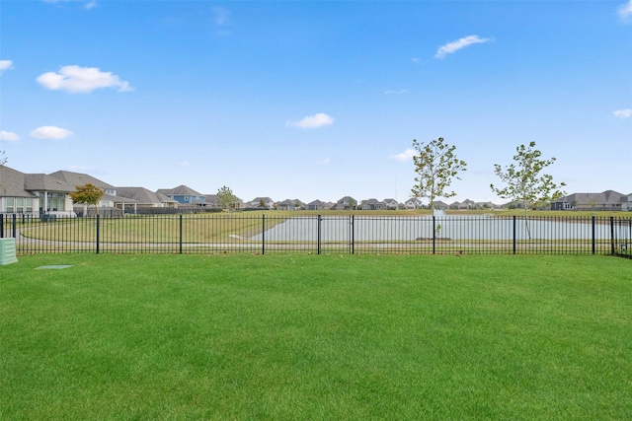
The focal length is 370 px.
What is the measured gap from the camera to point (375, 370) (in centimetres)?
426

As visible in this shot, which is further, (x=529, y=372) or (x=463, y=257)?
(x=463, y=257)

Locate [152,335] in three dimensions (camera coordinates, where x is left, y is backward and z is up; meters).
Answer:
(2.33, -5.34, -1.79)

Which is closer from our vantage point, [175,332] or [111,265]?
[175,332]

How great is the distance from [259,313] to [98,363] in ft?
8.38

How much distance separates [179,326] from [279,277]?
384cm

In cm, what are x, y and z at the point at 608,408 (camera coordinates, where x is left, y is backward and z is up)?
(-274, -350, -186)

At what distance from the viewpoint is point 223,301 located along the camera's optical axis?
7176 mm

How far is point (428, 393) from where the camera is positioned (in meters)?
3.72

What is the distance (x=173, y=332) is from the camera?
17.9ft

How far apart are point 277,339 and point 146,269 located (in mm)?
6710

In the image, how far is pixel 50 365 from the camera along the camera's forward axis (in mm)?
4406

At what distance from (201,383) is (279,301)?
324 centimetres

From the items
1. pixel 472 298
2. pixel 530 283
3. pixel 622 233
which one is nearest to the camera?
pixel 472 298

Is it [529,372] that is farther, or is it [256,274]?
[256,274]

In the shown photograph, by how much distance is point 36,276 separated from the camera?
941 centimetres

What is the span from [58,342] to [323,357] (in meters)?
3.62

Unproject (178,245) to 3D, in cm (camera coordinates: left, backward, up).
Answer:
(696, -1891, -175)

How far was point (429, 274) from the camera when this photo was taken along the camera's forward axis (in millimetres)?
9742

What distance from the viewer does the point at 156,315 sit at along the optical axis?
6289mm

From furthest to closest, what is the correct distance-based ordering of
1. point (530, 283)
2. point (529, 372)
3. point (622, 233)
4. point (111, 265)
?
1. point (622, 233)
2. point (111, 265)
3. point (530, 283)
4. point (529, 372)

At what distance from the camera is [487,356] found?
4.64m

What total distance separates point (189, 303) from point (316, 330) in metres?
2.81
